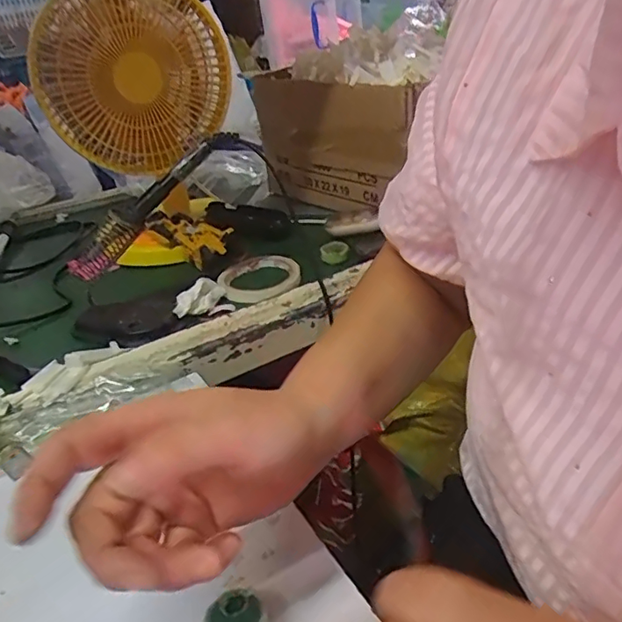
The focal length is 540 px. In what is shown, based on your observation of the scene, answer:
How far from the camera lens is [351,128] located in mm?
714

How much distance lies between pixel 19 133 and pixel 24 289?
54.96 inches

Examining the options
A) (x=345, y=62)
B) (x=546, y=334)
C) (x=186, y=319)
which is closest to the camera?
(x=546, y=334)

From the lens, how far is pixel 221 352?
0.517 meters

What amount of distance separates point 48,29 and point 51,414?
39.9cm

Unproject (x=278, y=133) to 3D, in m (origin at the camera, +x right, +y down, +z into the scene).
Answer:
(-0.048, -0.265, 0.812)

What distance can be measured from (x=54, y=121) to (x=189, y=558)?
1.769ft

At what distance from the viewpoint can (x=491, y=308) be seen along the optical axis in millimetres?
241

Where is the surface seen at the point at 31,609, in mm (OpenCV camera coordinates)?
(-164, 175, 319)

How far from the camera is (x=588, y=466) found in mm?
211

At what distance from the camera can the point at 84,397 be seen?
45.8 cm

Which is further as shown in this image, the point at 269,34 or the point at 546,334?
the point at 269,34

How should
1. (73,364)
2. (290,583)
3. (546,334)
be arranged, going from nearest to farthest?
(546,334) < (290,583) < (73,364)

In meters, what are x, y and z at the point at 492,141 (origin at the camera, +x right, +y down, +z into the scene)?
(0.074, -0.070, 0.222)

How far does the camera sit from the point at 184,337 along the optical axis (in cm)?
52.4

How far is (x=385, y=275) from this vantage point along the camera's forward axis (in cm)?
40.3

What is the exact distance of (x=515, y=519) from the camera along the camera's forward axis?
0.256m

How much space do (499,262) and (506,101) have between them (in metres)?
0.064

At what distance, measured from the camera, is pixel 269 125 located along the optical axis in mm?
825

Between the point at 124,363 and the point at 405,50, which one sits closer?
the point at 124,363

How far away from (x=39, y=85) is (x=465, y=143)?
54.1 cm

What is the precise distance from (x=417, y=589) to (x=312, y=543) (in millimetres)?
173

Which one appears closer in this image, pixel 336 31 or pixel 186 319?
pixel 186 319
